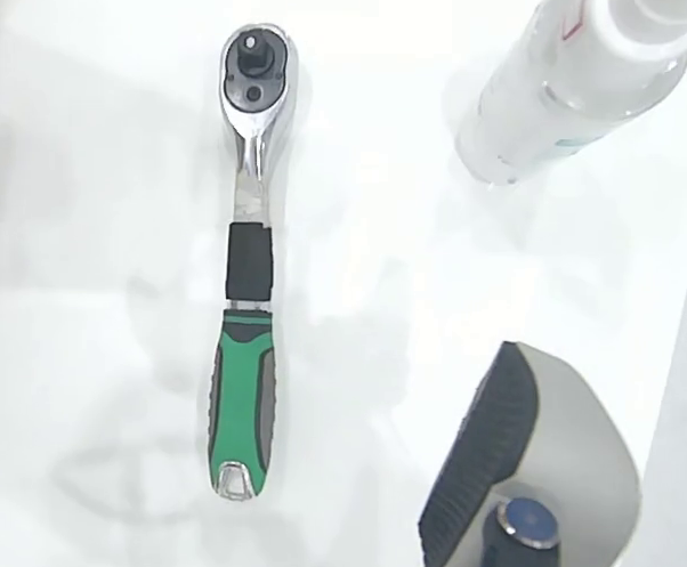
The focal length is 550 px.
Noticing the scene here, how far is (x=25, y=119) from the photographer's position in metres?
0.257

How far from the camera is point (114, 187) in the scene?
0.256 m

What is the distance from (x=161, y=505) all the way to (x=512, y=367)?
21.7 cm

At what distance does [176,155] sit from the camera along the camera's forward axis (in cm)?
25.5

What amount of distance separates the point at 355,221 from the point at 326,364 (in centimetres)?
6.6

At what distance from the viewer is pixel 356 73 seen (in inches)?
9.96

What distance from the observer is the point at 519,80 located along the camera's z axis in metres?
0.169

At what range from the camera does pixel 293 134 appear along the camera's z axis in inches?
10.00

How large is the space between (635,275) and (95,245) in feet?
0.792

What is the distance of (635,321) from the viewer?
25.0cm

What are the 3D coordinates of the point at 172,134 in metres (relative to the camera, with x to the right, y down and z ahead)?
(-0.080, -0.068, 0.255)

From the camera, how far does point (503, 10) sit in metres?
0.251

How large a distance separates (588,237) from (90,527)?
0.271 m

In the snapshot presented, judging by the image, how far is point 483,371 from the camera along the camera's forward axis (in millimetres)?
252

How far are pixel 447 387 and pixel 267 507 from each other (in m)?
0.101

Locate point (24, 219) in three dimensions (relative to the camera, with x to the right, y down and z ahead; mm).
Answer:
(-160, -31, 257)

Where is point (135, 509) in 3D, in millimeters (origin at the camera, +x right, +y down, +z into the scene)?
(-103, 116, 256)

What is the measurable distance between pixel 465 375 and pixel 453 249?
56 millimetres
